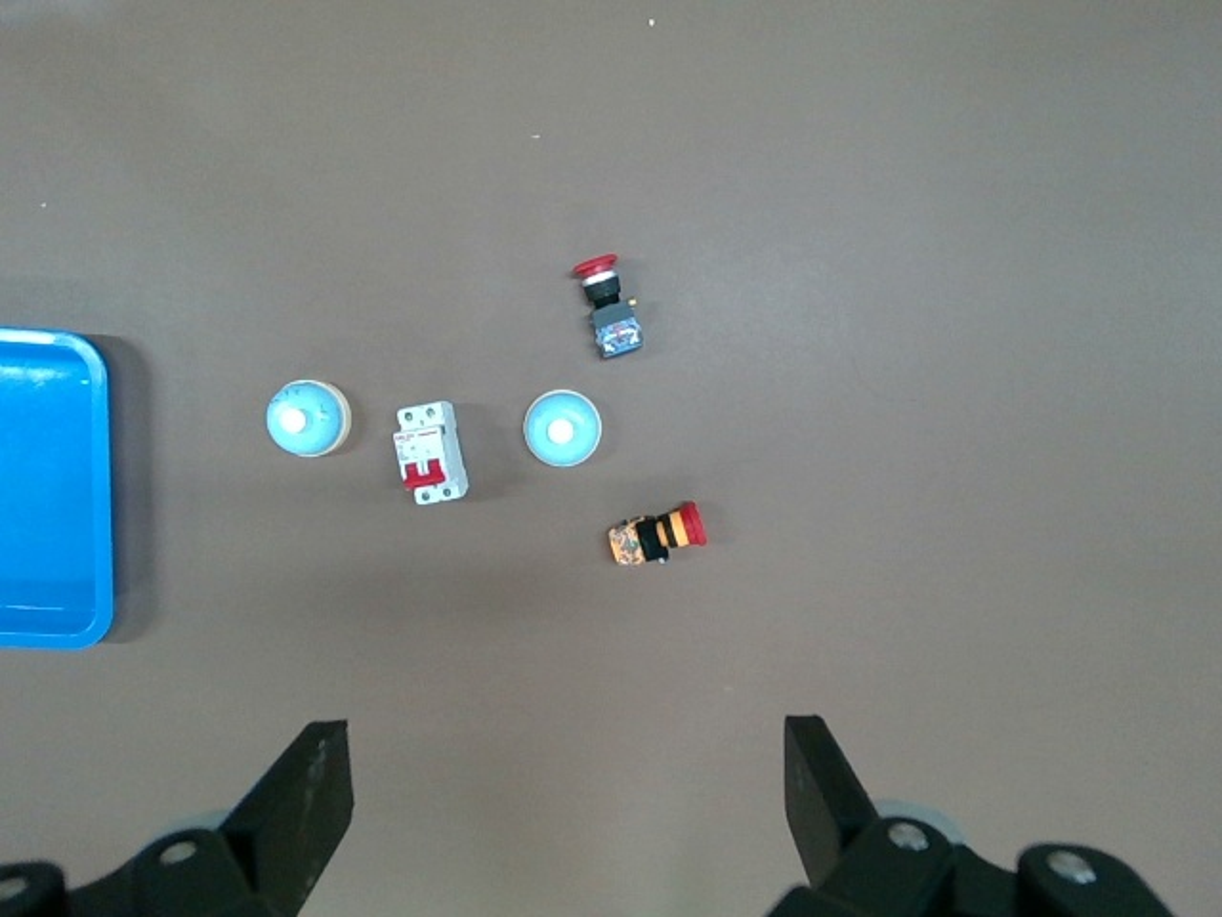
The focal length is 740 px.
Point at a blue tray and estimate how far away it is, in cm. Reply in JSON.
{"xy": [58, 564], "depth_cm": 63.2}
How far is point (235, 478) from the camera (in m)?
0.627
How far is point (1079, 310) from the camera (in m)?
0.614
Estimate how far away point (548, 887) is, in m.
0.676
